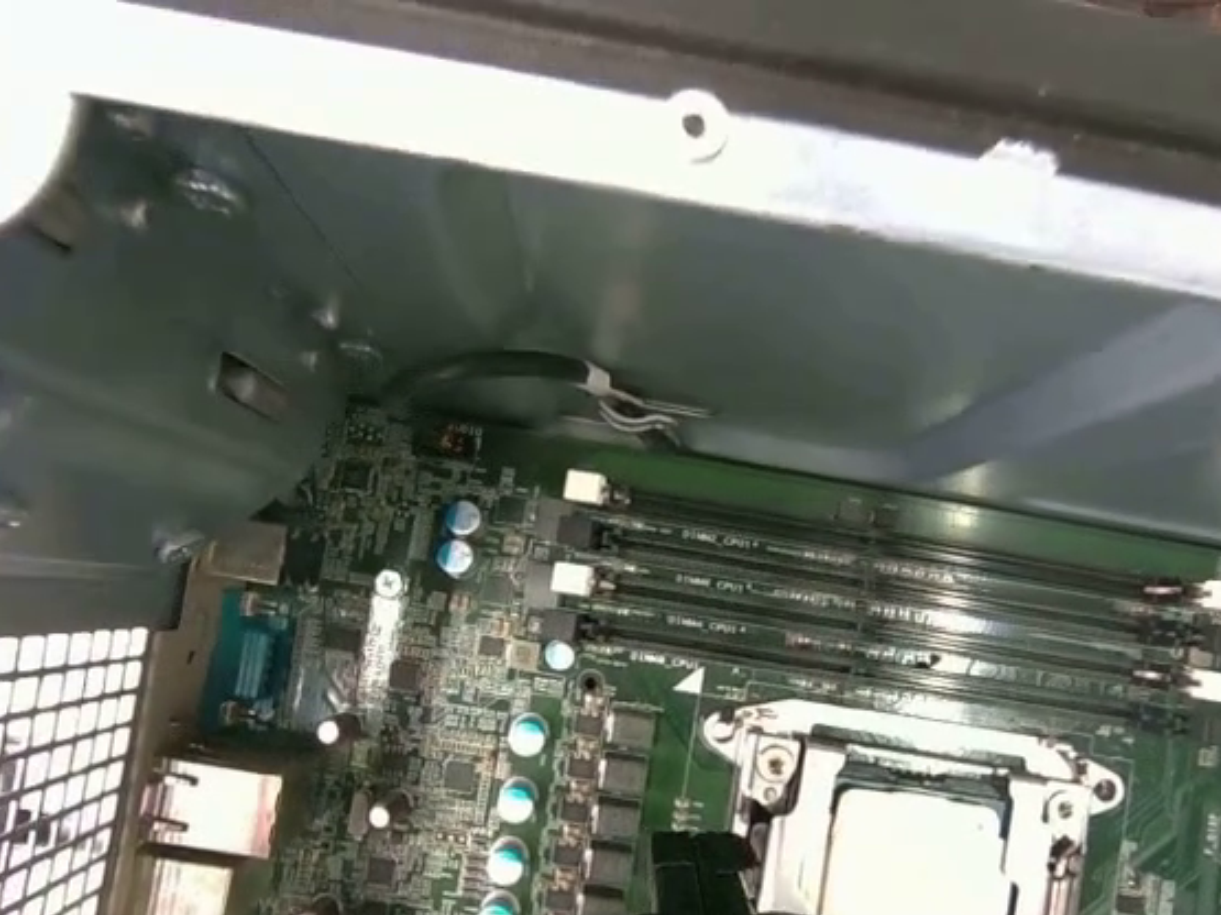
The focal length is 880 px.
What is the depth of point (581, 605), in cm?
20.1
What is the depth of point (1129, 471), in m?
0.162
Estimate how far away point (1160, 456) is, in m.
0.145
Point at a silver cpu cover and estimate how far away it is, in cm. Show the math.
Location: (887, 823)
Edge pixels: (735, 816), (1080, 869)
Size in the image = sqrt((1080 - 735)^2 + (869 - 816)^2) = 349 px
Physical size ≈ 8.2 cm
Distance from the camera = focal length * physical size / size in the image = 880 * 8.2 / 349 = 20.7 cm
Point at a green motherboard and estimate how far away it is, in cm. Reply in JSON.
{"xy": [564, 638], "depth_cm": 18.7}
